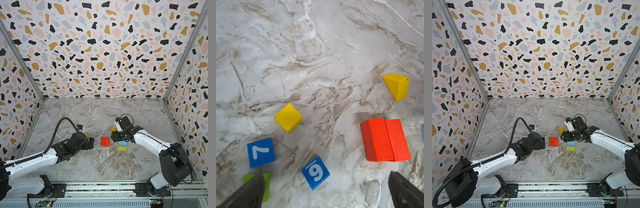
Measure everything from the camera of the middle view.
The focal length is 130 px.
I need to know whether the yellow cube near (288, 118) is less than 290 millimeters from the hand's fingertips. Yes or no?

Yes.

Shift needed to aim at the yellow block near (396, 86), excluding any forward motion?

Correction is 136 millimeters to the right and 15 millimeters up.

What distance is the yellow block near (396, 86) from the camera at?

It's about 244 millimeters away.

